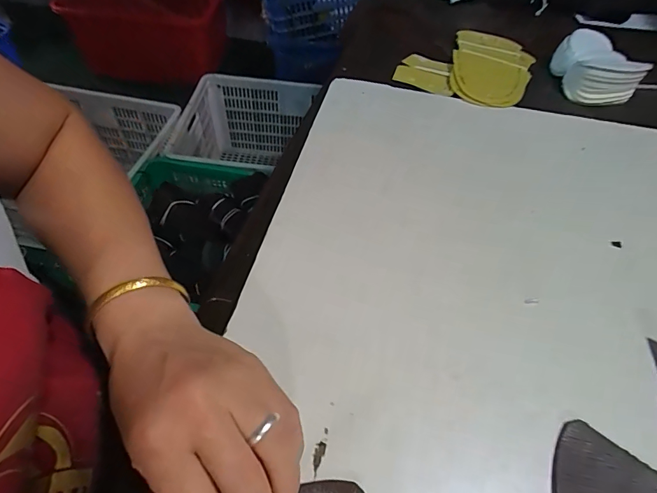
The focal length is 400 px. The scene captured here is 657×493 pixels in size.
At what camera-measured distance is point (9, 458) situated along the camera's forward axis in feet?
0.517

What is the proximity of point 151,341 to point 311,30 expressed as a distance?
1.588 metres

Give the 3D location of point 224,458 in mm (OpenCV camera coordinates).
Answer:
(-47, 97, 181)

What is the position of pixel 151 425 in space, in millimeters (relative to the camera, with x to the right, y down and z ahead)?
(-79, 80, 178)

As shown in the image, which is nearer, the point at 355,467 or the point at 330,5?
the point at 355,467

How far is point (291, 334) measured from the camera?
0.296m

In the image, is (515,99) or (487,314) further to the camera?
(515,99)

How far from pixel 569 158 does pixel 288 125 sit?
1.149 meters

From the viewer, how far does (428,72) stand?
1.777 feet

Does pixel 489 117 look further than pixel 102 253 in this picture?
Yes

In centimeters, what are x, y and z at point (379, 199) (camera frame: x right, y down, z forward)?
(4.9, -4.6, 38.6)

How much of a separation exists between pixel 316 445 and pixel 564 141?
426 mm

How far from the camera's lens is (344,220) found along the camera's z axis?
383 mm

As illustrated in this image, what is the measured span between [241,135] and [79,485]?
1.420 meters

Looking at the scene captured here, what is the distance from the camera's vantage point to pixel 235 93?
1.371m

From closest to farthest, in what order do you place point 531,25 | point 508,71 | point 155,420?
point 155,420 → point 508,71 → point 531,25

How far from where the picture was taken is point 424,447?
251 mm

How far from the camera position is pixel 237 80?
1.339m

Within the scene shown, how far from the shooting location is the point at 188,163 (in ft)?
3.608

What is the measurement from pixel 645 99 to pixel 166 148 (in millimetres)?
1053

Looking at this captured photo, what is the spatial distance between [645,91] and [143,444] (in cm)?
72.0

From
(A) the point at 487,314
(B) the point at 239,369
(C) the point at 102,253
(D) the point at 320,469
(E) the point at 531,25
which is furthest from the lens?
(E) the point at 531,25

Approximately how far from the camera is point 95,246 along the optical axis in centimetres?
27.0
